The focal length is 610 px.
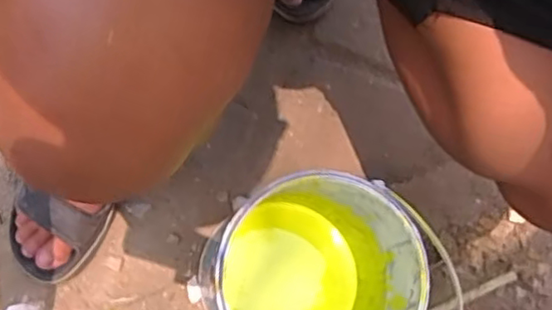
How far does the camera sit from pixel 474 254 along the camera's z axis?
73.4 cm

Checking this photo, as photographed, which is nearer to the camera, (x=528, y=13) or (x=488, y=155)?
(x=528, y=13)

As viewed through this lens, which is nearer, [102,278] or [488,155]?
[488,155]

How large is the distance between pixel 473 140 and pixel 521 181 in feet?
0.151

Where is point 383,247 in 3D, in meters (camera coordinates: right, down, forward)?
(0.101, 0.090, 0.601)

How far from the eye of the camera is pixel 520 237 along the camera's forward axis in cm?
74.5

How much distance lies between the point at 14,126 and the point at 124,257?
488 millimetres

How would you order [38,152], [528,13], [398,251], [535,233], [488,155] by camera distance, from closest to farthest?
[38,152], [528,13], [488,155], [398,251], [535,233]

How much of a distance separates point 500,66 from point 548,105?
40 mm

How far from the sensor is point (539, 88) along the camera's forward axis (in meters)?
0.438

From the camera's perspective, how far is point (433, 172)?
745 mm

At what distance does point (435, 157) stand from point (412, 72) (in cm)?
24.1

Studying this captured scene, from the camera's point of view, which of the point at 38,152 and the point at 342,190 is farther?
the point at 342,190

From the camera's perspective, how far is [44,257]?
2.142 ft

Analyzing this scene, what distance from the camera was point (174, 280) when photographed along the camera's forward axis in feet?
2.219

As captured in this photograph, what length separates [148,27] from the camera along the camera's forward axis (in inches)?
8.37

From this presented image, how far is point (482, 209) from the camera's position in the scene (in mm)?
744

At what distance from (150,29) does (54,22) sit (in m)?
0.033

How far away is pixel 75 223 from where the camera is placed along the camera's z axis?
64.4 cm

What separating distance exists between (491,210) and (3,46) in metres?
0.646

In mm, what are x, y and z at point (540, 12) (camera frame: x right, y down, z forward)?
(168, -90, 429)

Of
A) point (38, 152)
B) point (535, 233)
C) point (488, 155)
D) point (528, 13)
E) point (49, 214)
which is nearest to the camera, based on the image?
point (38, 152)

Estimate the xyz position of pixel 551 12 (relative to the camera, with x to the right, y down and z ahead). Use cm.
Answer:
(17.4, -9.0, 42.5)
